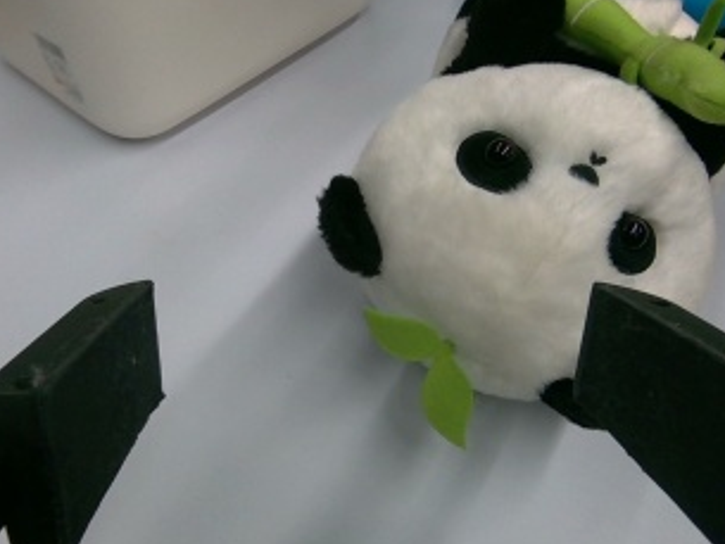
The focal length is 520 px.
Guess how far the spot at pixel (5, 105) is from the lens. about 31.0 cm
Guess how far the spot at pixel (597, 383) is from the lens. about 9.4 cm
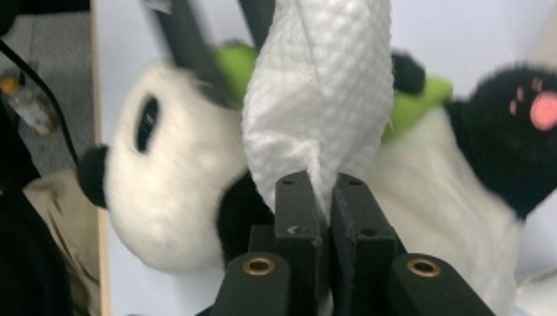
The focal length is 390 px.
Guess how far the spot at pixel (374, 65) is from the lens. about 9.6 cm
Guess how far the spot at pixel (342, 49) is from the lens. about 9.2 cm
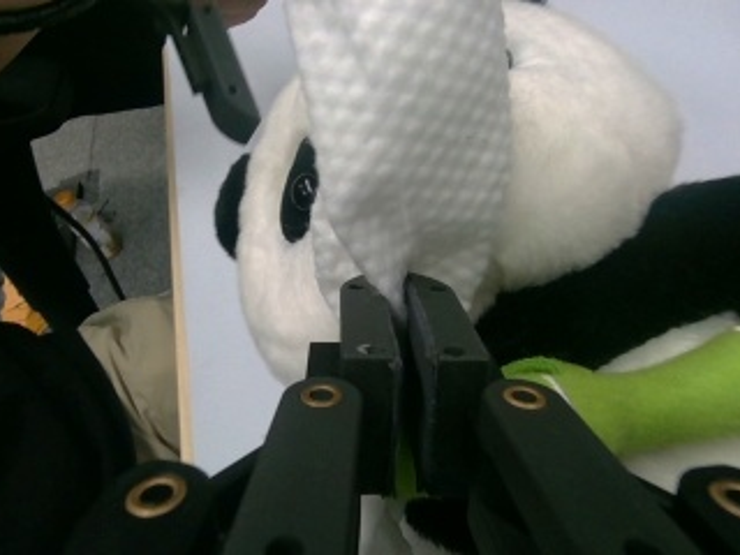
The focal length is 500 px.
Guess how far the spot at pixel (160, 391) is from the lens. about 33.9 cm
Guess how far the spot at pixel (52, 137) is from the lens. about 154.1 cm
